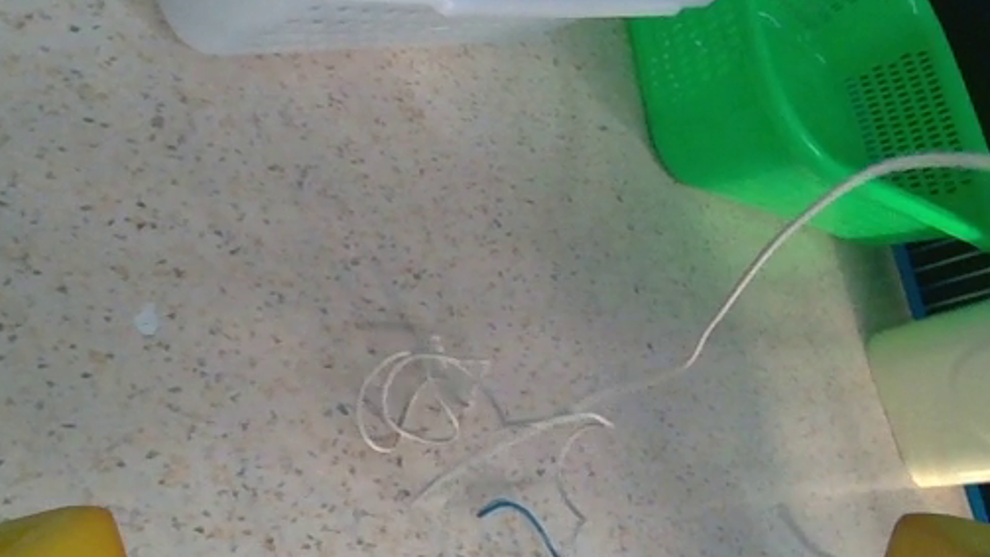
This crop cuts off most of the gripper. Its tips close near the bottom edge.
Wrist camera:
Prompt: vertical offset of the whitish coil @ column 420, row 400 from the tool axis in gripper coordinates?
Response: 10.5 cm down

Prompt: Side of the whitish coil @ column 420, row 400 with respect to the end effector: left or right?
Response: left

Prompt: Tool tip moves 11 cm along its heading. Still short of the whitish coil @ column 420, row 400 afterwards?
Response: Yes

